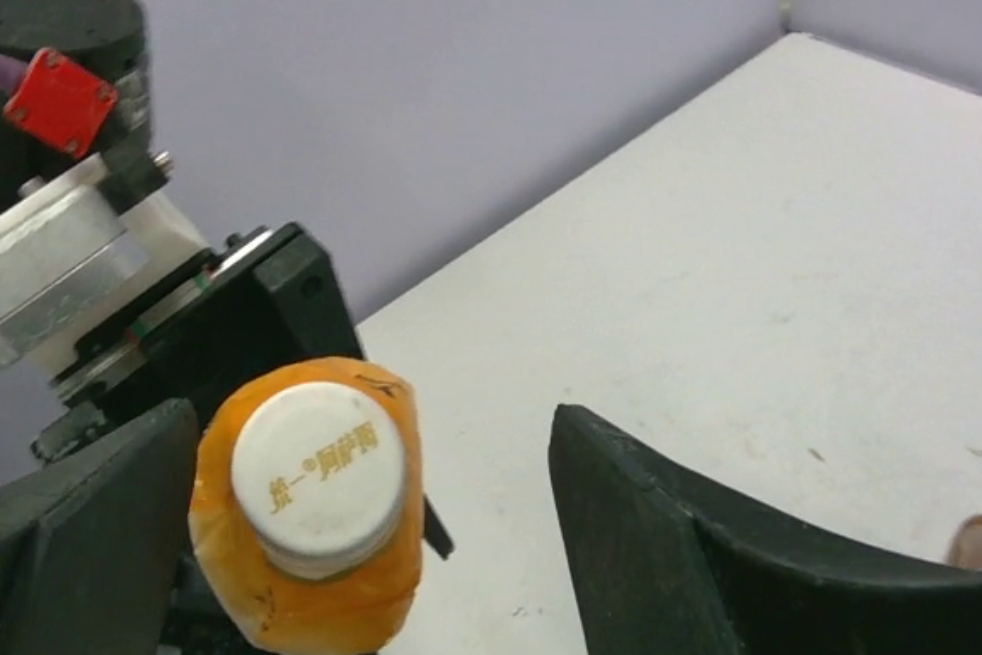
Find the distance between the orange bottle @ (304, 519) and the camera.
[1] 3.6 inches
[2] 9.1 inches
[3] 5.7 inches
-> 3
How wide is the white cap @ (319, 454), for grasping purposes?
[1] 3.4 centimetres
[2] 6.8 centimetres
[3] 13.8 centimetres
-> 1
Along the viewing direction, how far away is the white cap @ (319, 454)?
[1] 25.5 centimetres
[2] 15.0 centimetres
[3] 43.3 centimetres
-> 2
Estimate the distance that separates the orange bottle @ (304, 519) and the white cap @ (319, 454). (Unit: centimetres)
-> 1.3 centimetres
